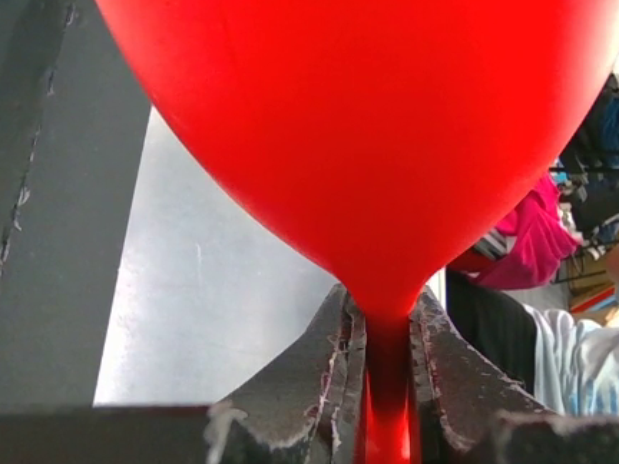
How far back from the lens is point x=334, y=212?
About 9.3 cm

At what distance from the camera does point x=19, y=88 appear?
About 36.5 cm

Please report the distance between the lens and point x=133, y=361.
About 39.2 cm

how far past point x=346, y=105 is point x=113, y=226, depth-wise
About 31.7 cm

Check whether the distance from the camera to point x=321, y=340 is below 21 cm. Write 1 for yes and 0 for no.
1

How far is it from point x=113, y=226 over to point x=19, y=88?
About 9.3 cm

